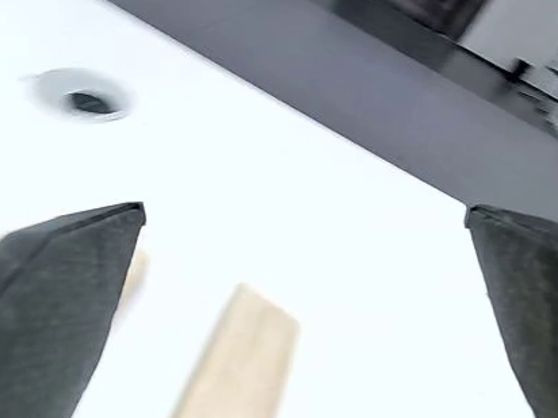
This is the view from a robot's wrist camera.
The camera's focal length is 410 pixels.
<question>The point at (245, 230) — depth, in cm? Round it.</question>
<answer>About 25 centimetres.</answer>
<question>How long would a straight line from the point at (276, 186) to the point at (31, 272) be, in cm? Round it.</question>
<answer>Best guess: 23 centimetres.</answer>
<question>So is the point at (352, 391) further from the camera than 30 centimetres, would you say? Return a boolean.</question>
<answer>False</answer>
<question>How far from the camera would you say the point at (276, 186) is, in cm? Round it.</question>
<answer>Somewhere near 30 centimetres.</answer>
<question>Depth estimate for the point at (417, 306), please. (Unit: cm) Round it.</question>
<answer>The depth is 26 centimetres.</answer>
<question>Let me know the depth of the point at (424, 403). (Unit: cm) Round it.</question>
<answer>Approximately 21 centimetres.</answer>
